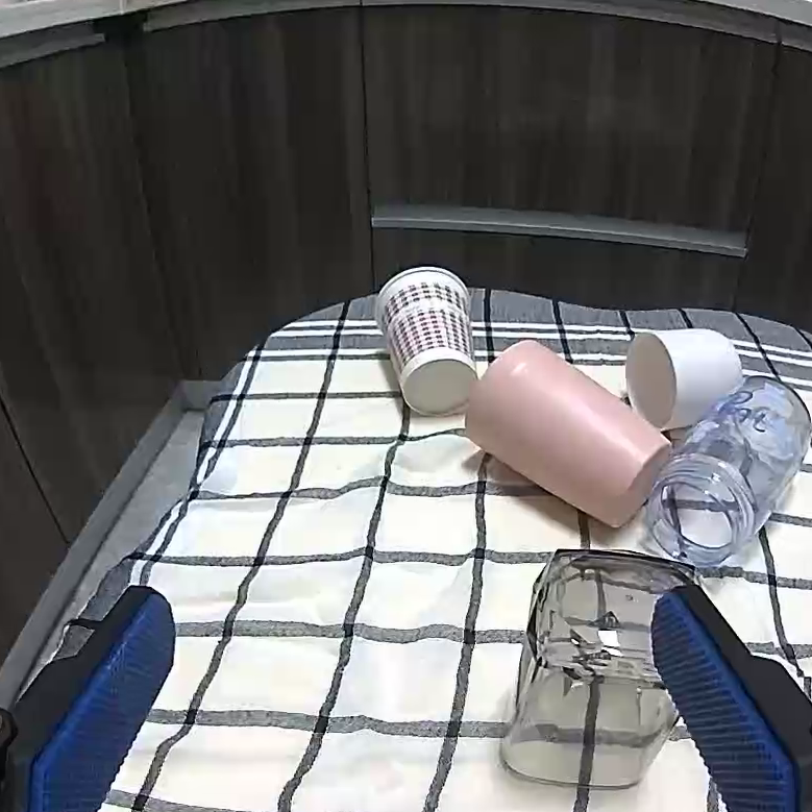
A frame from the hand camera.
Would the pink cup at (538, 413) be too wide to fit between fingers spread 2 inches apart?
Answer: Yep
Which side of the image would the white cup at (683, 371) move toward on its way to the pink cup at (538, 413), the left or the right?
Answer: Left
